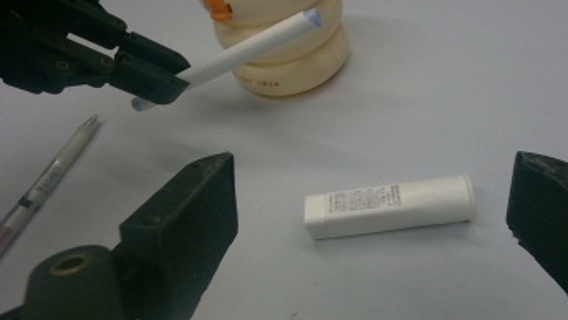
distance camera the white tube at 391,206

The distance from the camera to the white tube at 391,206 is 18.4 cm.

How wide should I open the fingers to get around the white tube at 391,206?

A gripper closing on the white tube at 391,206 needs an opening of about 2.3 cm.

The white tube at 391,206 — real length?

Tip to tip, the white tube at 391,206 measures about 8.5 cm.

